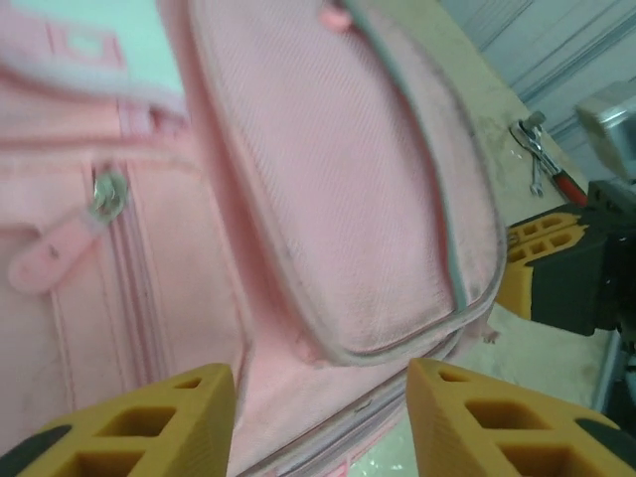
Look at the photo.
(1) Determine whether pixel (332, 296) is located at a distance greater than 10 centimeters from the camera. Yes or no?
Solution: yes
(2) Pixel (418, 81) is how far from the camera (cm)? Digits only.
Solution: 21.9
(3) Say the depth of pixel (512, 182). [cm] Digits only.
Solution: 45.6
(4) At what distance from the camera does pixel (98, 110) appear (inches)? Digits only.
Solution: 5.6
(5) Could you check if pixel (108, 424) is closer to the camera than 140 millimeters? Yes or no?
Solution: yes
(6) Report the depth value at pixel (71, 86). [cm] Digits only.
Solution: 13.8
